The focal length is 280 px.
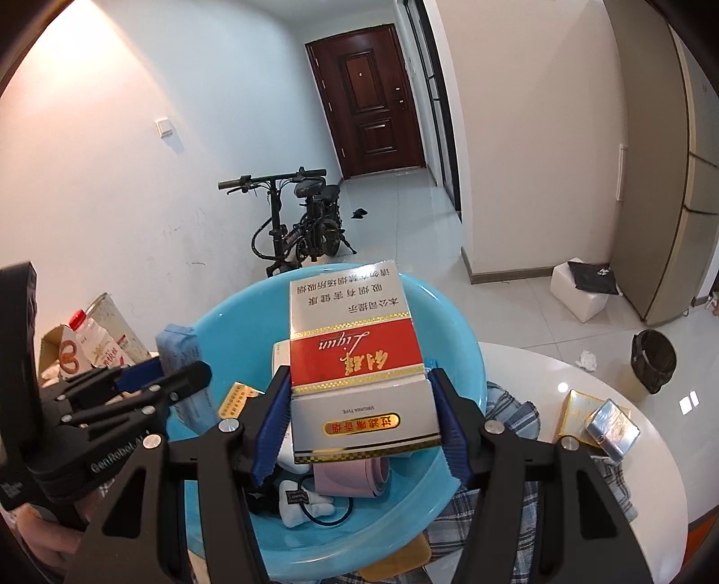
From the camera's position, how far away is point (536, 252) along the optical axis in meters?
1.278

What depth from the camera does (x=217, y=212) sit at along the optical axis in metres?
1.248

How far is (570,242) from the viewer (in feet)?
3.880

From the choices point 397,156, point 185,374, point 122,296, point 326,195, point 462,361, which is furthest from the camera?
point 397,156

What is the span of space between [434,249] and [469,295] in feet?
1.822

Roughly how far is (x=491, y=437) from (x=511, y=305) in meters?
1.424

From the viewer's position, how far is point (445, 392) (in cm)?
9.0

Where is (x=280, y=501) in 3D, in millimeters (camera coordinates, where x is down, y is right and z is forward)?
(174, -68, 187)

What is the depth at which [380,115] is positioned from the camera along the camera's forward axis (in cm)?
308.3

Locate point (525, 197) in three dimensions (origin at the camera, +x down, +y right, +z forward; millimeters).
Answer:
(-505, 816, 1101)

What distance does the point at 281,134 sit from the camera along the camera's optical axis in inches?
76.49

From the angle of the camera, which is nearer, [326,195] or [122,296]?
[122,296]

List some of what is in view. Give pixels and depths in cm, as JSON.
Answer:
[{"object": "red-and-white cigarette carton", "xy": [359, 368], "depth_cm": 10.1}]

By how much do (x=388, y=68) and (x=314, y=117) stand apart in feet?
4.107

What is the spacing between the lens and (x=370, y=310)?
0.379ft

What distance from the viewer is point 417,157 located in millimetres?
3418

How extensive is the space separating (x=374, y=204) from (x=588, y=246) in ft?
6.882

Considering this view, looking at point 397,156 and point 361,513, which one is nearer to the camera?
point 361,513
